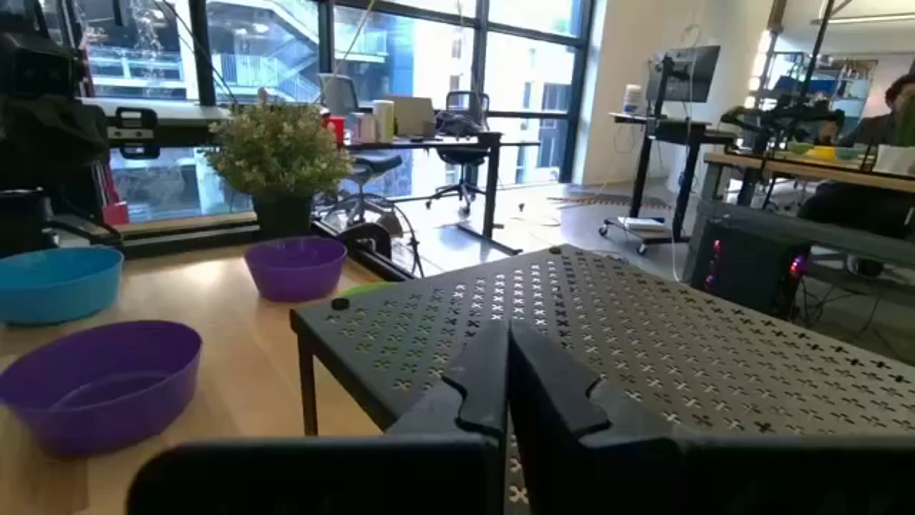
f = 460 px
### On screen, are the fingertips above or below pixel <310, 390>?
Above.

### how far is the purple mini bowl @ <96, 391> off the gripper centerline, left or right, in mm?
Left: 306 millimetres.

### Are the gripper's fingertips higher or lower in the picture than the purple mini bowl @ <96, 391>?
Higher.

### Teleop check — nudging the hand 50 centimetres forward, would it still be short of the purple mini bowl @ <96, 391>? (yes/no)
No.

